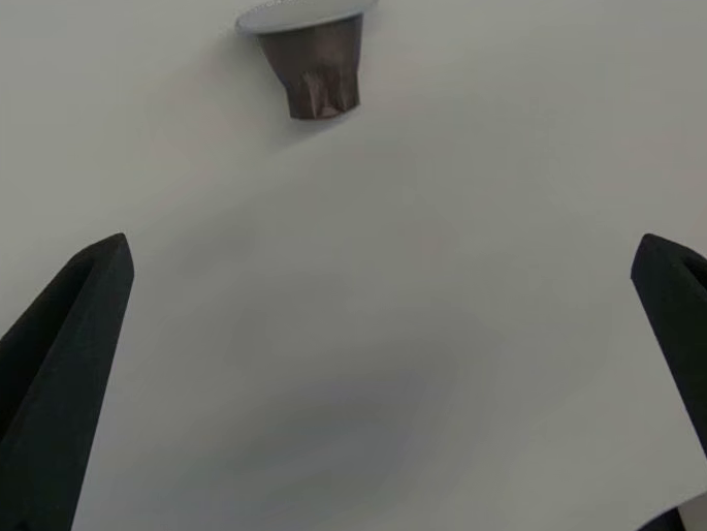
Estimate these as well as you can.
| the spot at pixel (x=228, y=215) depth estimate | 19.4 centimeters |
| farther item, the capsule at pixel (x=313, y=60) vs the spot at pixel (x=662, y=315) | the capsule at pixel (x=313, y=60) |
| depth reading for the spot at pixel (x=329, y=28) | 15.5 centimeters |
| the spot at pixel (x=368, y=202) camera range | 19.8 centimeters |
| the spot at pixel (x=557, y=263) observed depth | 20.9 centimeters |
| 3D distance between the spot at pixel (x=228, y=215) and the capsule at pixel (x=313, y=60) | 5.6 centimeters |
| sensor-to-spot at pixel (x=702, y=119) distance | 20.4 centimeters |
